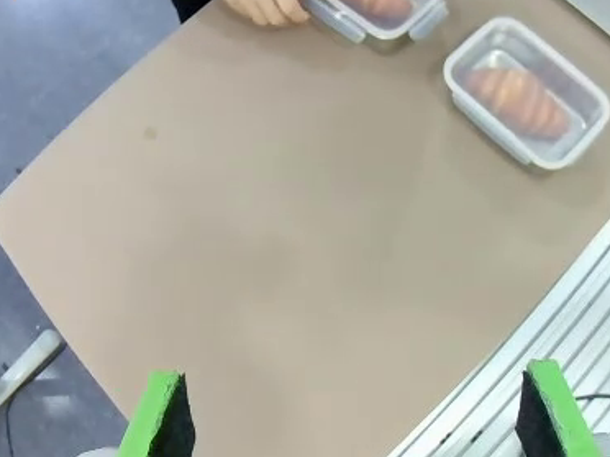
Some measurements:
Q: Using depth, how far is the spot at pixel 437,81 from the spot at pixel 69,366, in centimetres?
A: around 138 cm
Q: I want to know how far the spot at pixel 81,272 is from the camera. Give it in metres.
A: around 0.73 m
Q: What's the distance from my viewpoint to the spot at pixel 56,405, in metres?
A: around 1.61 m
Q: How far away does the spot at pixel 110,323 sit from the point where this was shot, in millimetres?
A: around 708 mm
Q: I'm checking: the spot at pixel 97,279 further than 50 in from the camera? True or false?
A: false
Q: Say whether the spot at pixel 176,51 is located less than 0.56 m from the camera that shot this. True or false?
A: false
